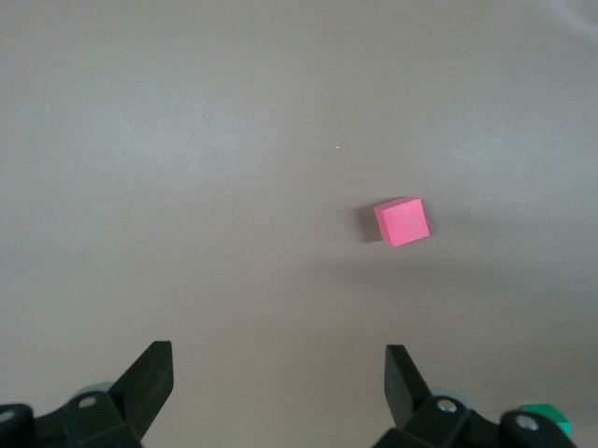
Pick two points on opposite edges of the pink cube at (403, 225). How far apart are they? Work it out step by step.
True size ~ 6.7 cm
Edge pixels: (395, 199), (408, 241)
Apparent size = sqrt((408 - 395)**2 + (241 - 199)**2) = 44 px
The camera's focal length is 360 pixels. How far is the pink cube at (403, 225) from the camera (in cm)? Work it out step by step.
Distance from the camera = focal length * true size / apparent size = 360 * 6.7 / 44 = 54.8 cm
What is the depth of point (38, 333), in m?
0.623
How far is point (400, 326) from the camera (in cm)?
63.0
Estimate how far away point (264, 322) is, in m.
0.626
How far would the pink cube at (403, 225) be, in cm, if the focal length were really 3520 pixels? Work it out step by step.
Distance from the camera = focal length * true size / apparent size = 3520 * 6.7 / 44 = 536.0 cm
